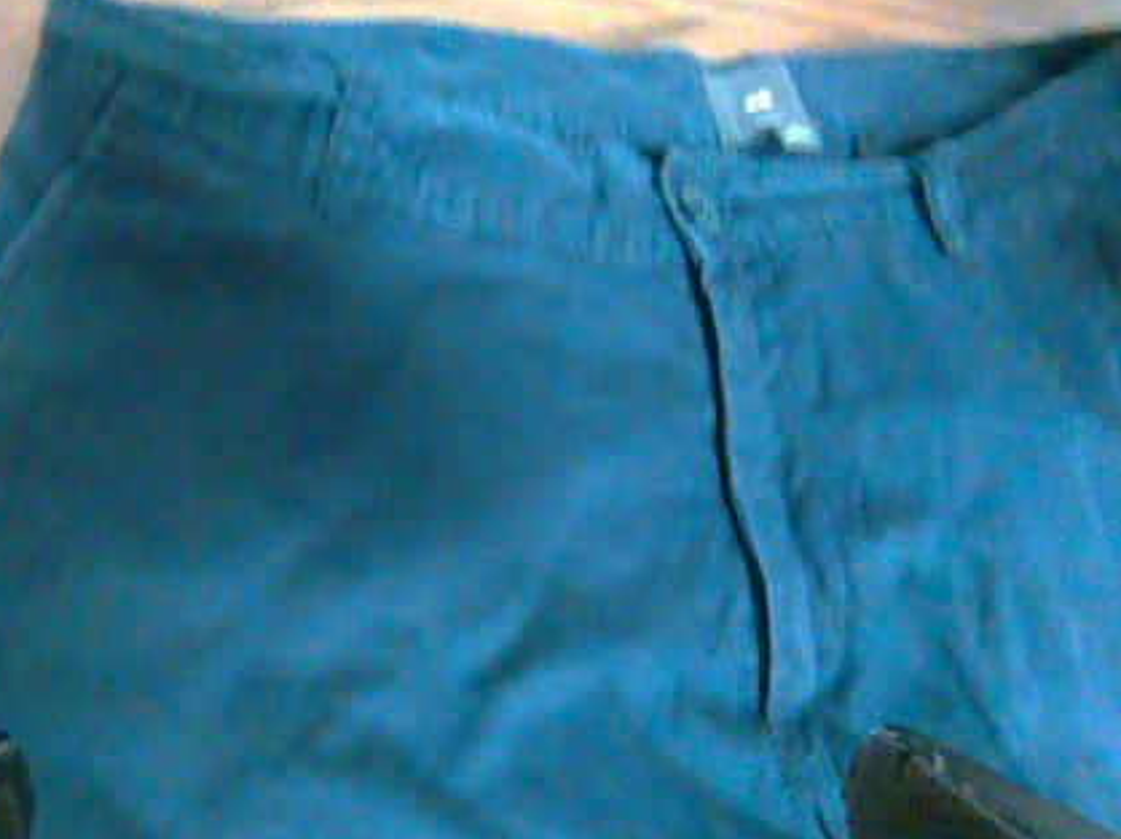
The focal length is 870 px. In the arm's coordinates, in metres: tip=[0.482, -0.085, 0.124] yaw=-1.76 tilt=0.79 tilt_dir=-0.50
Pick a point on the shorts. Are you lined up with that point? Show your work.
Shorts: at (548, 448)
Where the gripper would land if lowered vertically: (277, 745)
Gap right in the image ≈ 0.074 m
Gap up in the image ≈ 0.083 m
Image right, in the arm's axes = (cos(yaw), sin(yaw)) = (cos(-1.76), sin(-1.76)) = (-0.188, -0.982)
Image up, in the arm's axes = (-sin(yaw), cos(yaw)) = (0.982, -0.188)
Move = gap right × image right + gap up × image up = 0.074 × (-0.188, -0.982) + 0.083 × (0.982, -0.188) = (0.068, -0.088) m
New position = tip + move = (0.482, -0.085) + (0.068, -0.088) = (0.550, -0.173) m
Length of the move = √(0.068² + (-0.088)²) = 0.111 m
Lined up (within 0.02 m)? 0.111 ≥ 0.02, so no
